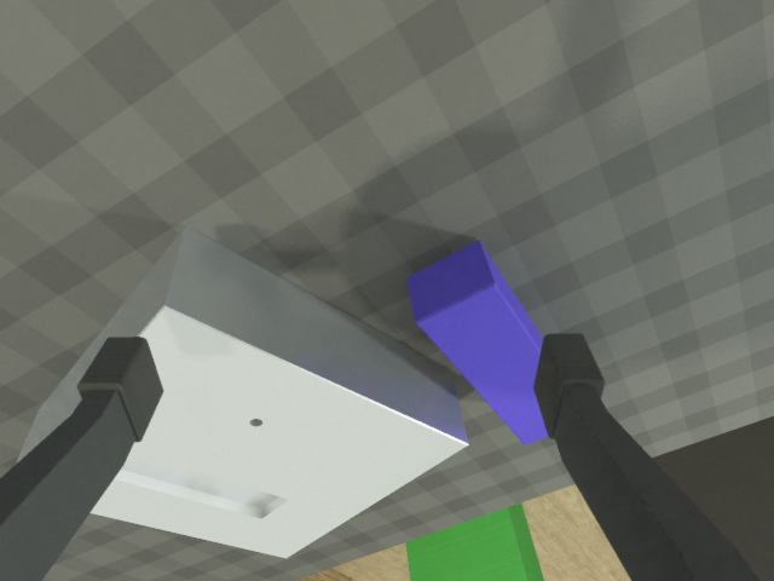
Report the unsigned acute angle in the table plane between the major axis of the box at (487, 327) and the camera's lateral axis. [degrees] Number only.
58
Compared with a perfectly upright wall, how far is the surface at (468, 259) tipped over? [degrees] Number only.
0
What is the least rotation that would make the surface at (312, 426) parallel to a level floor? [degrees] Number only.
0
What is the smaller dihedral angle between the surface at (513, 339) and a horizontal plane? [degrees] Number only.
0
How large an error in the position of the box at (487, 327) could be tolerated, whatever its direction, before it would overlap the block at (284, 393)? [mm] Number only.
13
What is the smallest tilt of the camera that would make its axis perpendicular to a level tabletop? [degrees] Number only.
43
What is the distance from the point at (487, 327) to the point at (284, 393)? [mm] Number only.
77
